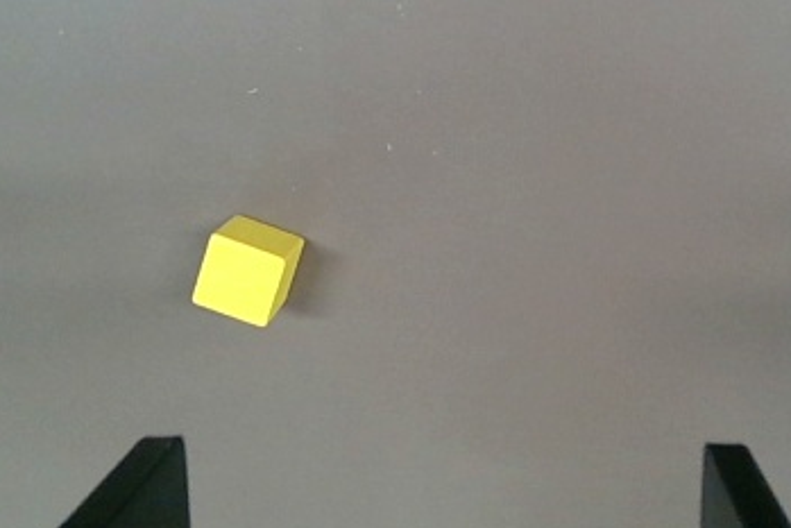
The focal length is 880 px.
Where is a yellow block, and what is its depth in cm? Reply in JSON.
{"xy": [250, 257], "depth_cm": 54.4}
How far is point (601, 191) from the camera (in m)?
0.582
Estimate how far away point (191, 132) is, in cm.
58.1
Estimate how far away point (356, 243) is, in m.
0.593
